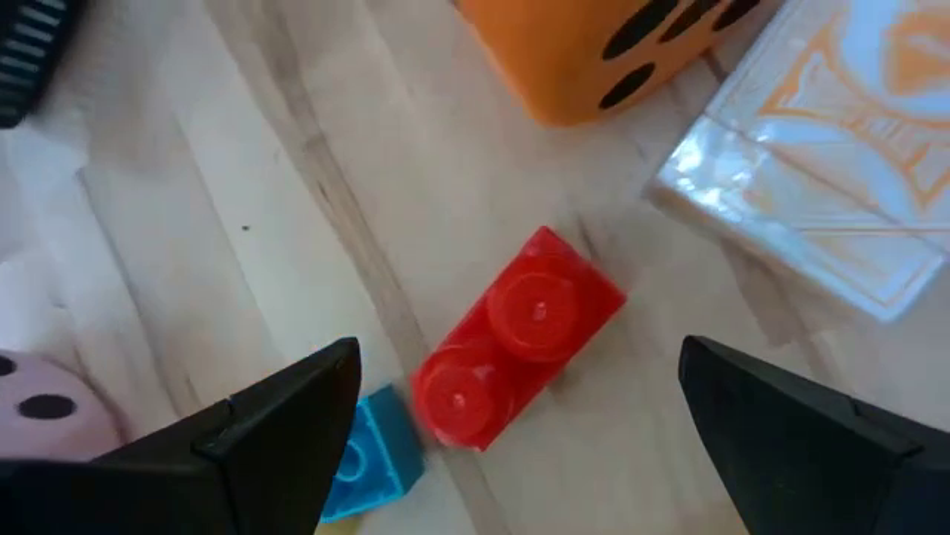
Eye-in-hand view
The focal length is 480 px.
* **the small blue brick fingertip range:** 0.068 m.
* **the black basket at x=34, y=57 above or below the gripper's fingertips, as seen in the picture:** Above.
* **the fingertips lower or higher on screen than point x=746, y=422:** Higher.
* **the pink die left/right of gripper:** Left.
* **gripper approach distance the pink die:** 0.049 m.
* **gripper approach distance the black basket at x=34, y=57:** 0.111 m.
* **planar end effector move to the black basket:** Left: 0.188 m, then up: 0.071 m.
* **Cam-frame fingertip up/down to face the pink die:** Down.
